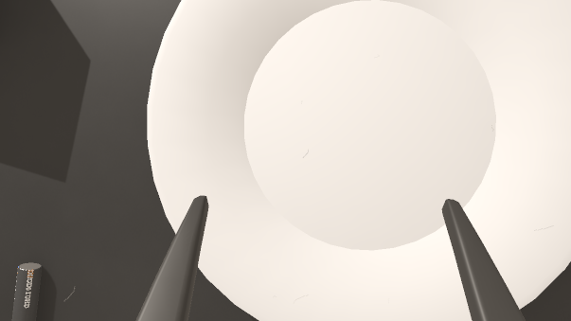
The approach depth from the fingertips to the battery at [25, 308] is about 0.5 inches.
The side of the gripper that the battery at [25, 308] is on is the left.
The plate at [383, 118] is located 2.7 inches from the end effector's fingertips.
